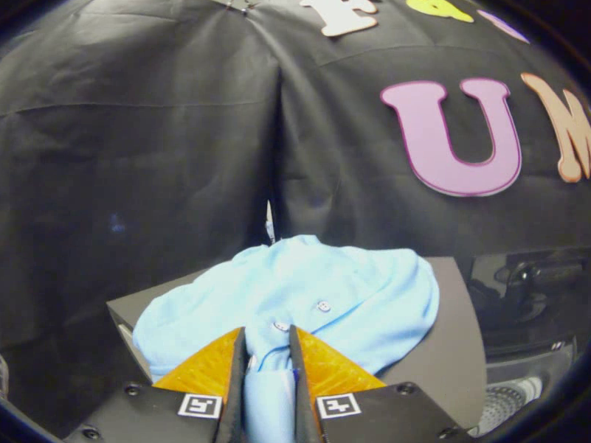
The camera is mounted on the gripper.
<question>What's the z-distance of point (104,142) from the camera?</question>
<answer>27.9cm</answer>
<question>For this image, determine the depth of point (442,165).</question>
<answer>44.1cm</answer>
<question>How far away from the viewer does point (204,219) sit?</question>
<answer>43.7cm</answer>
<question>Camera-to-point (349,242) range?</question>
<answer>61.2cm</answer>
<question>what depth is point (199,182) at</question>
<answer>42.0cm</answer>
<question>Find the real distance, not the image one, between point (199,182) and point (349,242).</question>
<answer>39.8cm</answer>
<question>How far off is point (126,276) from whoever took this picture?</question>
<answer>32.2cm</answer>
